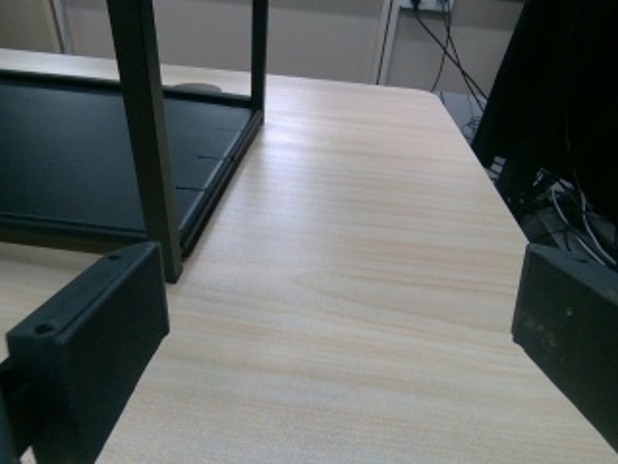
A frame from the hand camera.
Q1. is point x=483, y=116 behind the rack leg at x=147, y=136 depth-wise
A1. Yes

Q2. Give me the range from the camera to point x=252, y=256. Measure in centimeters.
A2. Approximately 21.9 cm

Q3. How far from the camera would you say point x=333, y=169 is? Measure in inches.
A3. Approximately 12.3 in

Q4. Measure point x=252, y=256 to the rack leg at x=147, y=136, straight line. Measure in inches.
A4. Approximately 3.4 in

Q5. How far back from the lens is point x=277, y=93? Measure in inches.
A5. Approximately 17.5 in

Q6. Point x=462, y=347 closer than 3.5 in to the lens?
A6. No

